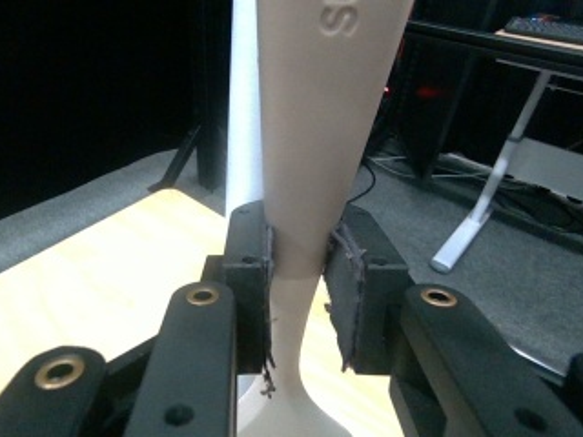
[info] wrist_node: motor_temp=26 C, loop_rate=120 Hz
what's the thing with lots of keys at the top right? a keyboard
Point x=86, y=31 vs point x=215, y=337, which is nearer the lens? point x=215, y=337
Which sits closer to the camera, point x=385, y=130 or the pale handle at x=301, y=210, in this frame? the pale handle at x=301, y=210
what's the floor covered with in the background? grey carpet
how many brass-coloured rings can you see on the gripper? three
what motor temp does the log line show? 26 C
